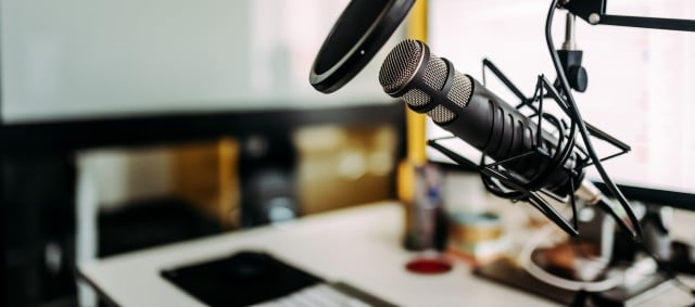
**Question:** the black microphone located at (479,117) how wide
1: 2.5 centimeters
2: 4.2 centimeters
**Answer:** 2

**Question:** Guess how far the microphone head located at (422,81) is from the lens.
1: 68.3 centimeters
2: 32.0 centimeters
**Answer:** 1

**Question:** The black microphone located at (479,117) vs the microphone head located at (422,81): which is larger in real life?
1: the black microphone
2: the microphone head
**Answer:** 1

